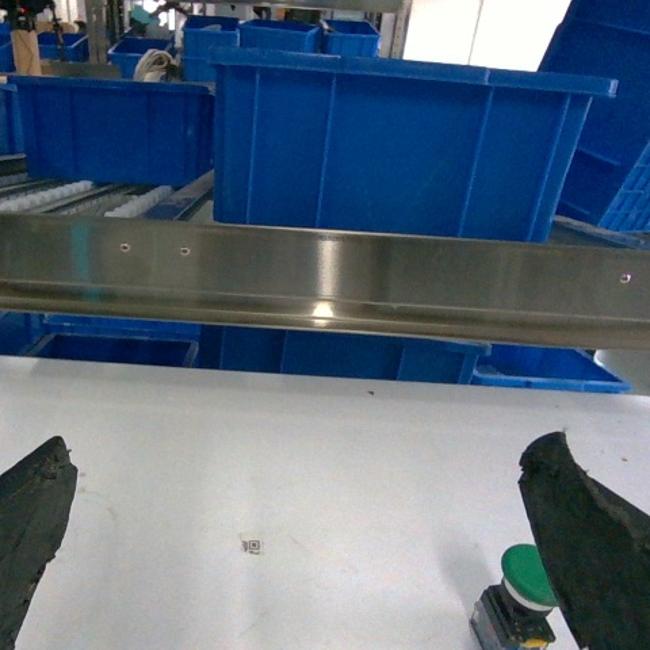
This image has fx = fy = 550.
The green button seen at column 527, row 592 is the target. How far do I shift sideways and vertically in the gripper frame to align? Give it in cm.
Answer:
14 to the right, 20 down
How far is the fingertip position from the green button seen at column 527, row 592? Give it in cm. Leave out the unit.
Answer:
28
